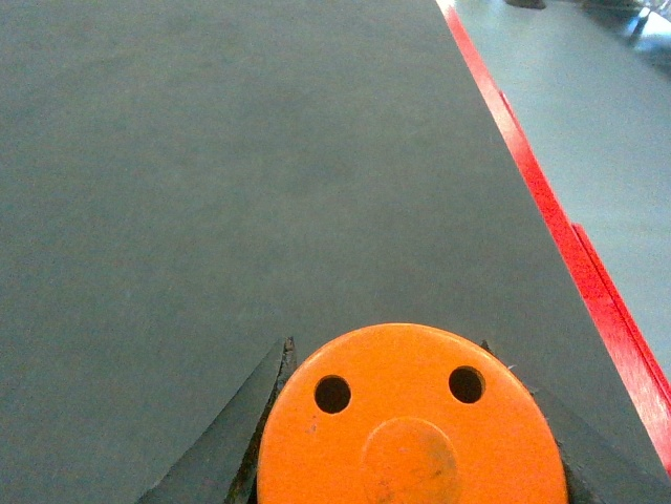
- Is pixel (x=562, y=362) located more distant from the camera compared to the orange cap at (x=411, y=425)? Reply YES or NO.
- YES
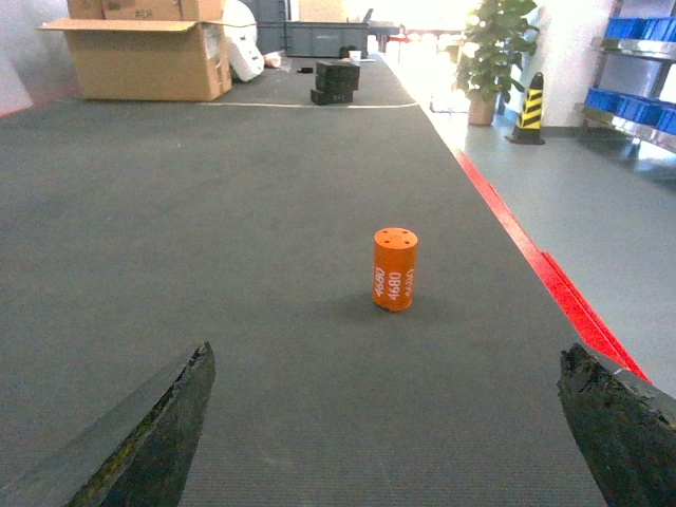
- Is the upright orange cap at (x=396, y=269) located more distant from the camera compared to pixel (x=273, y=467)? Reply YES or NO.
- YES
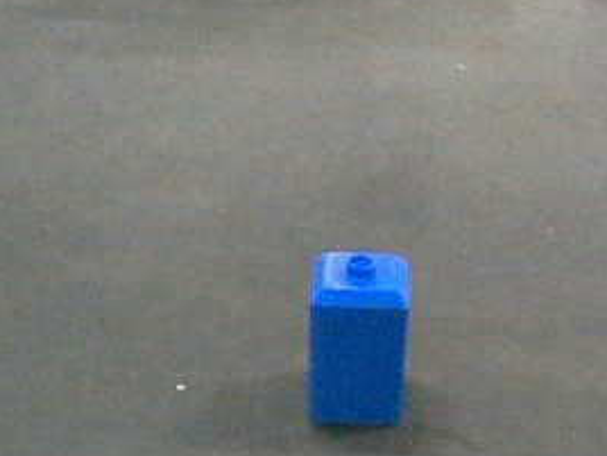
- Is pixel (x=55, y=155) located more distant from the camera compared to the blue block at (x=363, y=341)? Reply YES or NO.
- YES
